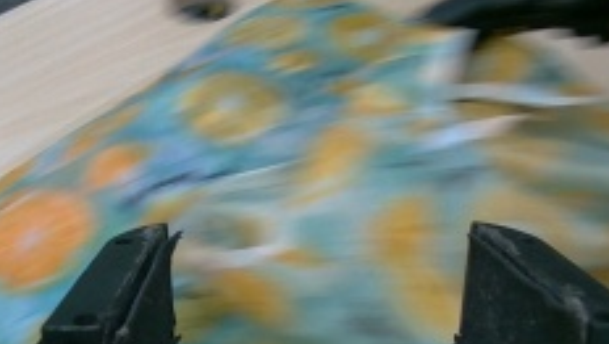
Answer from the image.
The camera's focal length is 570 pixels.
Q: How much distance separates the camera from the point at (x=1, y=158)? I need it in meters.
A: 0.312 m
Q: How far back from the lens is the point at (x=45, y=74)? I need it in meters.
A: 0.359 m
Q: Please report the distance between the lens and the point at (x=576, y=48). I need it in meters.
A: 0.429 m
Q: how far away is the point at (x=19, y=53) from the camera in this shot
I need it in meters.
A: 0.370 m
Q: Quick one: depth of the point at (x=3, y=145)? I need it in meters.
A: 0.319 m
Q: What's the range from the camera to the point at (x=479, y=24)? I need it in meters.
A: 0.268 m
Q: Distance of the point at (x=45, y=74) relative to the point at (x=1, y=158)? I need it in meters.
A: 0.072 m
